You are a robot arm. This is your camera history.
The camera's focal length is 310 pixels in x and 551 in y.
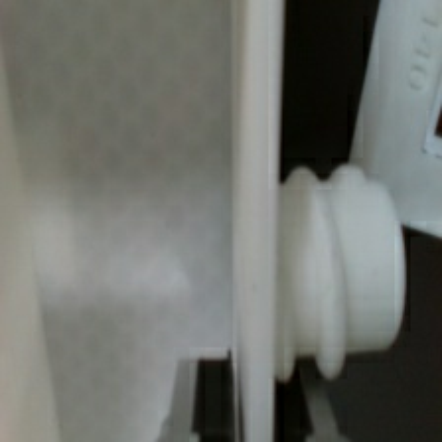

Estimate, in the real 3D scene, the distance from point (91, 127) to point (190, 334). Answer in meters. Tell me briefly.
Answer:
About 0.046 meters apart.
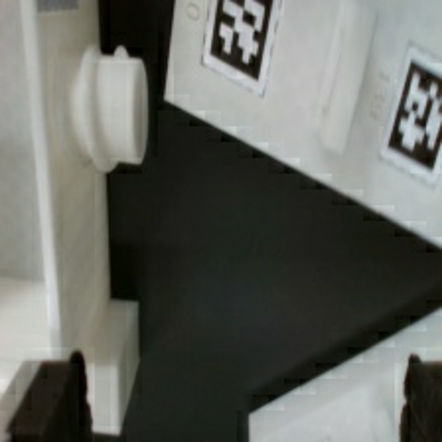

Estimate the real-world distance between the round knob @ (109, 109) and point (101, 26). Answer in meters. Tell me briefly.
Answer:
0.043 meters or so.
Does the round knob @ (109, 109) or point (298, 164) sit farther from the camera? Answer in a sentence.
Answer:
Point (298, 164) is more distant.
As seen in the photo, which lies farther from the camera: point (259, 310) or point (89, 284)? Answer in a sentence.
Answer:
Point (259, 310) is farther.
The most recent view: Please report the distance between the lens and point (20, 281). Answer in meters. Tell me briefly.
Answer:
About 0.157 meters.
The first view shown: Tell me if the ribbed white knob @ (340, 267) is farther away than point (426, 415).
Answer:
no
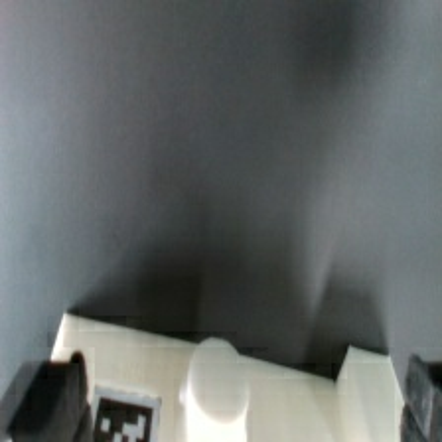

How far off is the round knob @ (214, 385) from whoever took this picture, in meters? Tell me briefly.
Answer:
Looks like 0.097 meters.
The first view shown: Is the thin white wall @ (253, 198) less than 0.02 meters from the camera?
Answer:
no
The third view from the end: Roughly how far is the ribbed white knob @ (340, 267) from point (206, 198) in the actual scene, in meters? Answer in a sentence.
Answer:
They're about 0.045 meters apart.
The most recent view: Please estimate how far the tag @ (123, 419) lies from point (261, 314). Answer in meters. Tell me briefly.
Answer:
Estimated: 0.058 meters.
